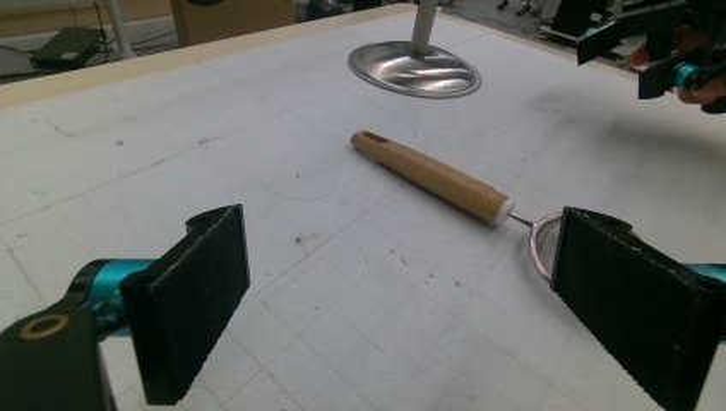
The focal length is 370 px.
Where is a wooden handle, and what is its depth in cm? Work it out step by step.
Position in the image: (432, 177)
Opposite edges: (356, 134), (507, 215)
Span in the image = √((507 − 356)² + (215 − 134)²) = 171 px
True span ≈ 12.0 cm
Depth = focal length × true span / span in the image = 370 × 12.0 / 171 = 26.0 cm
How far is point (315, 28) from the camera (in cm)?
53.5
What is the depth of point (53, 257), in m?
0.181
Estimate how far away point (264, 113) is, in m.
0.307
